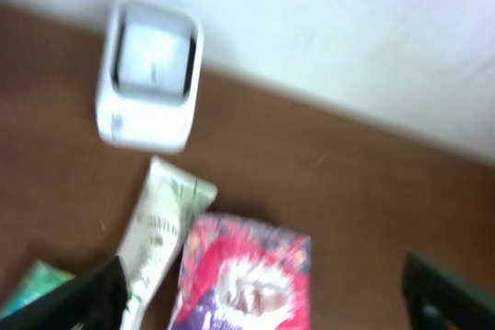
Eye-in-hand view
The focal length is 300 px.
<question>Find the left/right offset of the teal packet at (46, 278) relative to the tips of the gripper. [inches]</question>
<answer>6.8 inches left</answer>
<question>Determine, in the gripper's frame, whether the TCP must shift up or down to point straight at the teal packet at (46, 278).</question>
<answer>down</answer>
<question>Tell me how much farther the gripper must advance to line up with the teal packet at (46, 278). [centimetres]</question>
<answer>9.9 centimetres</answer>
